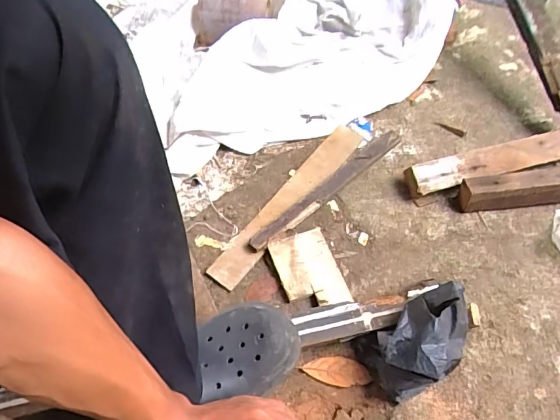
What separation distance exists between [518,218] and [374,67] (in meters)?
0.463

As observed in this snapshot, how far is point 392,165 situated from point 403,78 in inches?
10.18

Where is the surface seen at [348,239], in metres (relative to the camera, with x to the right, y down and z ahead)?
(0.127, 0.054, 0.813)

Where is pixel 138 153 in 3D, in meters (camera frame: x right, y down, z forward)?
(-0.096, -0.038, 0.296)

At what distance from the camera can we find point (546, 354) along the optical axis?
0.691 meters

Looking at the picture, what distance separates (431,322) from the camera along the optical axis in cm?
61.0

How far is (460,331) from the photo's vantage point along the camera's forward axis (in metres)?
0.676

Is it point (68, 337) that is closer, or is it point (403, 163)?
point (68, 337)

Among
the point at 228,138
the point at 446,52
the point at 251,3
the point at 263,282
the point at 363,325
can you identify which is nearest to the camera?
the point at 363,325

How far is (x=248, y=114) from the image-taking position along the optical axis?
0.926 metres

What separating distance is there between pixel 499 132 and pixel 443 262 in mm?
372

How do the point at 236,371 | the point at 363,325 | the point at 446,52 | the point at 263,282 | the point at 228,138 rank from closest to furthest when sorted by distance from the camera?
the point at 236,371 → the point at 363,325 → the point at 263,282 → the point at 228,138 → the point at 446,52

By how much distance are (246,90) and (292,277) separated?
437 mm

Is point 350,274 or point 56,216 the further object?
point 350,274

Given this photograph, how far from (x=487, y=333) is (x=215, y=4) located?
0.866 meters

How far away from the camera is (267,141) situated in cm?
92.7

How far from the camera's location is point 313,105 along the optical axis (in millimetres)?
969

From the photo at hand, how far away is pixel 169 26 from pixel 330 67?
16.20 inches

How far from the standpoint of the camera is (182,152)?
34.53 inches

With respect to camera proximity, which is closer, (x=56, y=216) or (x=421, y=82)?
(x=56, y=216)

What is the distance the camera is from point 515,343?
2.300ft

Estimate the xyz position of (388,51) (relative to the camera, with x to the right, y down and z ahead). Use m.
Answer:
(0.265, -0.388, 1.067)

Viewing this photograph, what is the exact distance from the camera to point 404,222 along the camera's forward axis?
2.718ft
